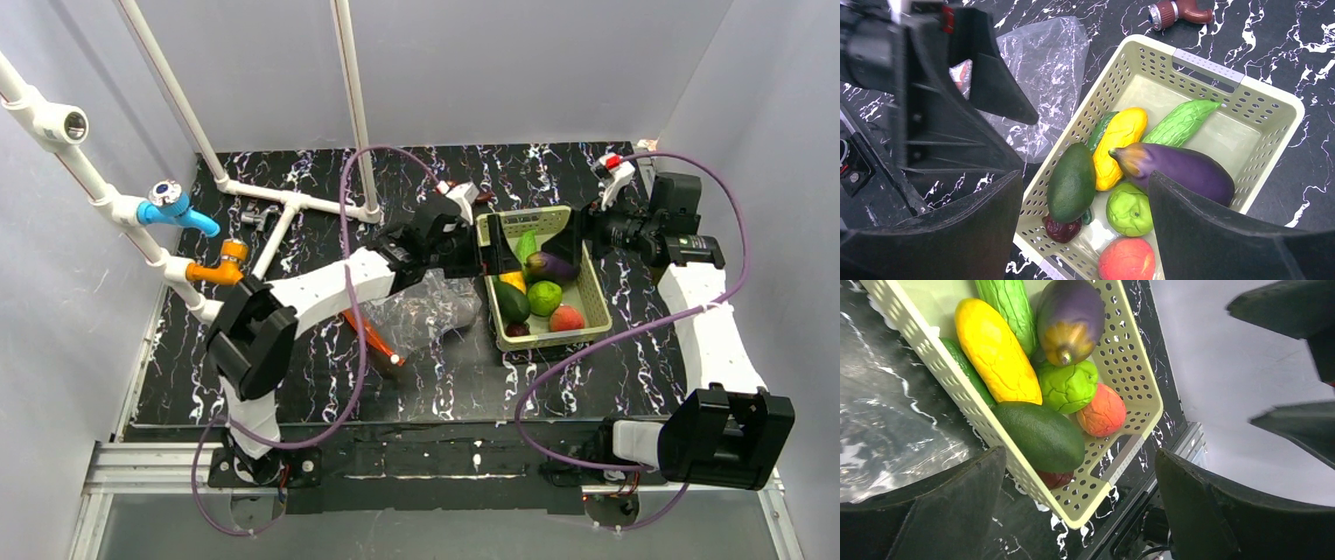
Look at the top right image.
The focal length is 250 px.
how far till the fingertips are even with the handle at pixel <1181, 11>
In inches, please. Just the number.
11.9
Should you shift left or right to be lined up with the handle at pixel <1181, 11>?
right
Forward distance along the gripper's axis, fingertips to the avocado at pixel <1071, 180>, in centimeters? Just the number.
7.2
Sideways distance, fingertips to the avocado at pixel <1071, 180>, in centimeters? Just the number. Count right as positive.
-1.5
